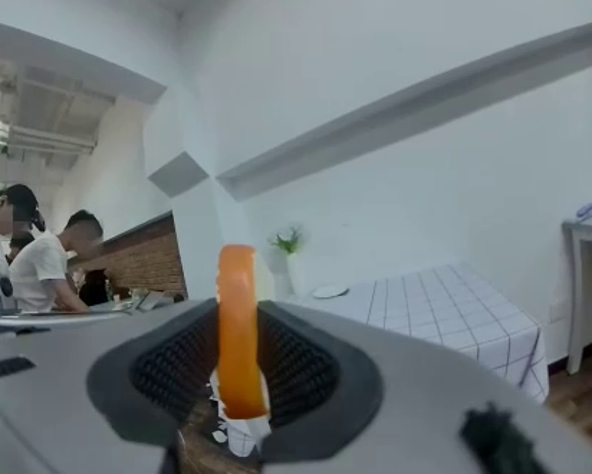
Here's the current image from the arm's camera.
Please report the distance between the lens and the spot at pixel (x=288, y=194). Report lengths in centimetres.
approx. 112.2 centimetres
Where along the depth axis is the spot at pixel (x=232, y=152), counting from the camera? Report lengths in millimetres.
approx. 1034 millimetres
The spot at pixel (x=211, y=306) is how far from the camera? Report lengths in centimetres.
approx. 10.4 centimetres
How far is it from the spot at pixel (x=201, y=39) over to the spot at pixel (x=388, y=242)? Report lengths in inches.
approx. 68.9 inches
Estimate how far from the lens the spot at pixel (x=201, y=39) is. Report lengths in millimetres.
approx. 1035 millimetres
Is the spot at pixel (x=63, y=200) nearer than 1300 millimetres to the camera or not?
no
